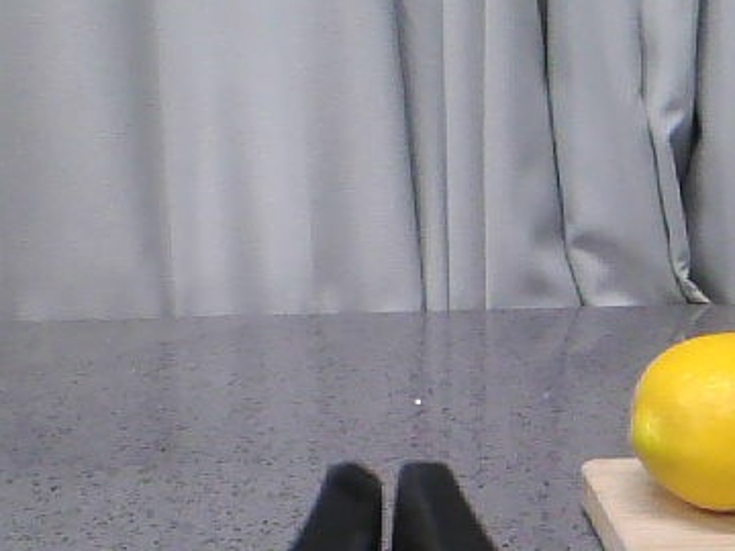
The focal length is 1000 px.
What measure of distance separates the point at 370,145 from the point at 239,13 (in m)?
0.132

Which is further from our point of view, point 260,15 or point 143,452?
point 260,15

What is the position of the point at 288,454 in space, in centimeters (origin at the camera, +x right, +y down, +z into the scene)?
(-3.8, 8.7, 49.6)

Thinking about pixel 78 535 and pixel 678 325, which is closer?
pixel 78 535

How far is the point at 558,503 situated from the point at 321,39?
407mm

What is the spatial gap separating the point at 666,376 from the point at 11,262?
531 millimetres

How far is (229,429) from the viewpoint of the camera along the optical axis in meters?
0.529

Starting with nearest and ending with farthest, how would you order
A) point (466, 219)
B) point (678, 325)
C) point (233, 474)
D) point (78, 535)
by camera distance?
point (78, 535) < point (233, 474) < point (678, 325) < point (466, 219)

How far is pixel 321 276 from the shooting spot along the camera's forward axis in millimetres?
757

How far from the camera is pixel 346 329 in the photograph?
27.95 inches

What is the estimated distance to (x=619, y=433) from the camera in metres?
0.509

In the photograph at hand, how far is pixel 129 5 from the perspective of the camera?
711mm

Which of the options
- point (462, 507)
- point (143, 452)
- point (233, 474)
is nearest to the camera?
point (462, 507)

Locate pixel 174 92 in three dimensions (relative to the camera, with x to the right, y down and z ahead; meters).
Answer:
(-0.140, -0.133, 0.733)

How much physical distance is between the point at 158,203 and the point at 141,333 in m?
0.101

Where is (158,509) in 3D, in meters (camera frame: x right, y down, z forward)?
(-0.090, 0.100, 0.439)

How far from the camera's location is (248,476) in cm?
47.0

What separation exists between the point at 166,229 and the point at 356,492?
67.3 cm

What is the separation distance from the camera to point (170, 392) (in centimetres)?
59.0

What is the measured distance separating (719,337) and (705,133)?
1.228 ft

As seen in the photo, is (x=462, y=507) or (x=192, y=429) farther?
(x=192, y=429)

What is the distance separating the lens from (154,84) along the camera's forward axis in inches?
28.82

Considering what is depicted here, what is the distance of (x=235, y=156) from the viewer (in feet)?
2.429
